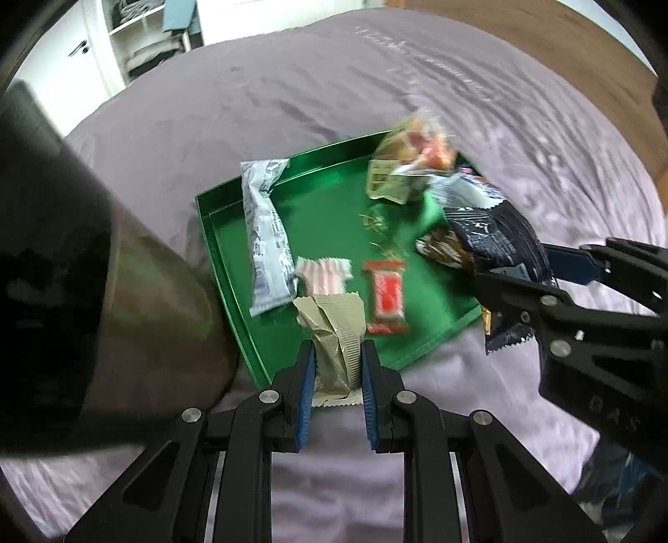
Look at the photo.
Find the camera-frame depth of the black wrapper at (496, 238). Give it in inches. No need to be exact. 4 in.
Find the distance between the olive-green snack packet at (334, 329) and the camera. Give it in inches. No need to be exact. 4 in.
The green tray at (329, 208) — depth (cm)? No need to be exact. 25 cm.
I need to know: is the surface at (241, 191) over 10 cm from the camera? Yep.
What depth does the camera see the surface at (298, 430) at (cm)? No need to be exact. 7 cm.
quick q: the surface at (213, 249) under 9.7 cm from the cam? Nope.
